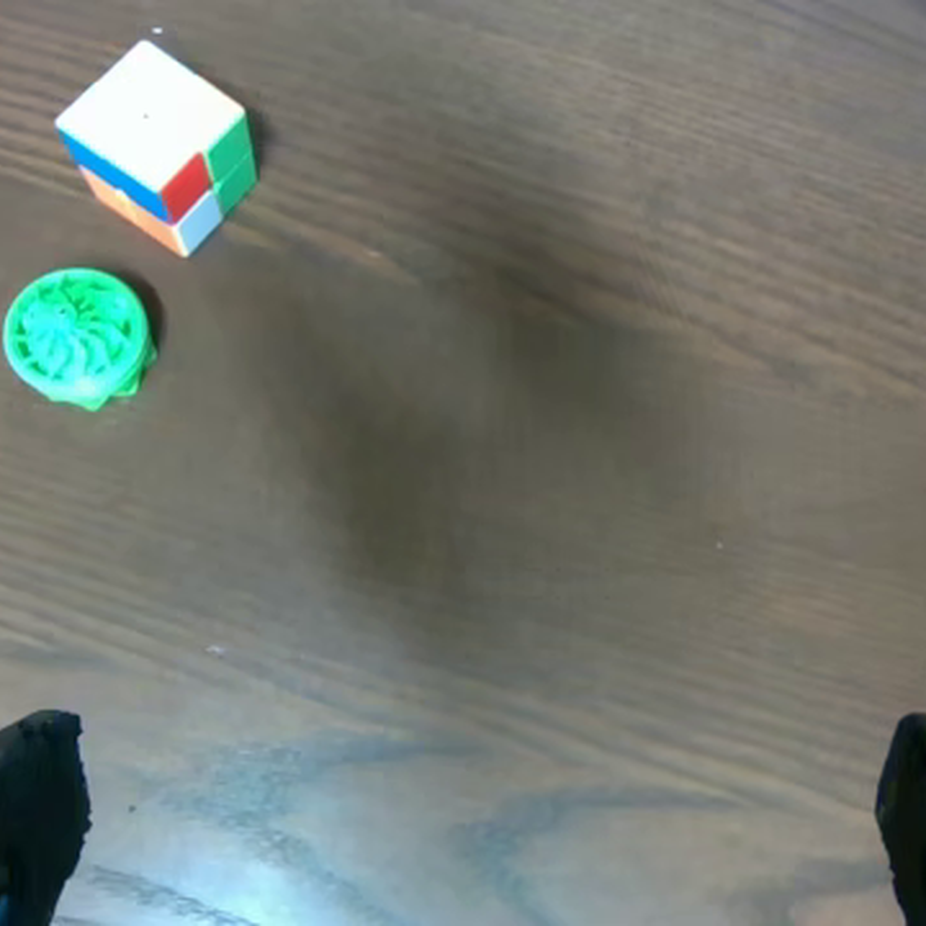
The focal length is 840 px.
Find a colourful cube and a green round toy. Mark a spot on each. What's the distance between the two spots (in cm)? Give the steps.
Colourful cube: at (153, 129), depth ≈ 31.1 cm
Green round toy: at (81, 348), depth ≈ 31.4 cm
Gap in the image plane ≈ 8.6 cm
Depth gap = 31.4 - 31.1 = 0.3 cm
Distance = √(gap in the image plane² + depth gap²) = √(8.6² + 0.3²) = 8.6 cm
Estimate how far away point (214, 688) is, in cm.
31.4
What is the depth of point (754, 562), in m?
0.352
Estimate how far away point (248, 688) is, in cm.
31.5
